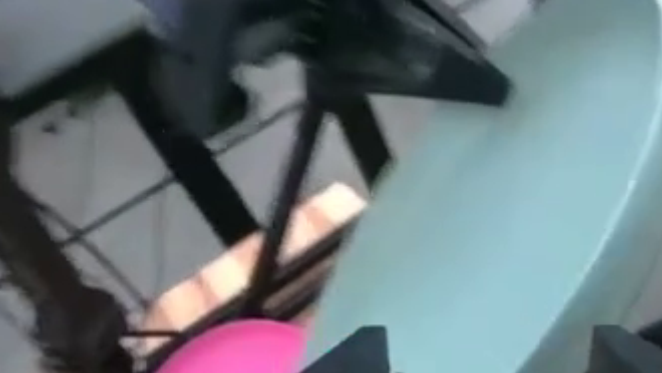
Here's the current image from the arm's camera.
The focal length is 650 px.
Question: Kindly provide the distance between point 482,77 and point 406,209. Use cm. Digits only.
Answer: 7.3

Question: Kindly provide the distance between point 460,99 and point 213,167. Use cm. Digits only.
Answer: 105.2

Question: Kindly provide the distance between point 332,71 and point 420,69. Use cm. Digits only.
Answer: 3.7

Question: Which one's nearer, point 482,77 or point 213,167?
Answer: point 482,77

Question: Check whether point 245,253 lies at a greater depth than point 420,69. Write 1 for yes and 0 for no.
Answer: 1

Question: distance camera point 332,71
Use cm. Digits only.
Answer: 27.8

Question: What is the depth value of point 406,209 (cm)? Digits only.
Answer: 30.6

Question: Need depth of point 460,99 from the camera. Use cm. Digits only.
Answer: 27.3

